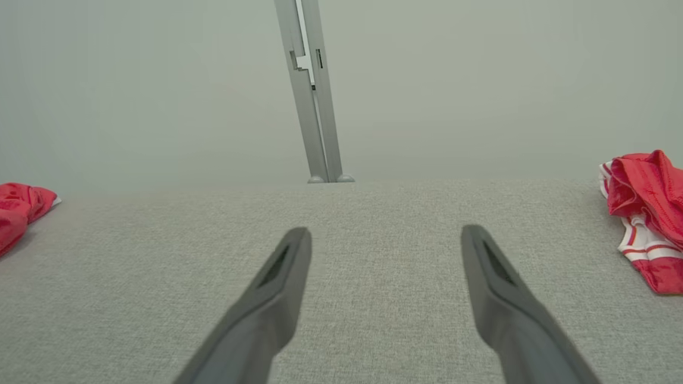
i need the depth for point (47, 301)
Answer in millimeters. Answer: ~337 mm
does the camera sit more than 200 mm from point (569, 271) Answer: yes
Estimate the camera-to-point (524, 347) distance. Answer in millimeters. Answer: ~67 mm
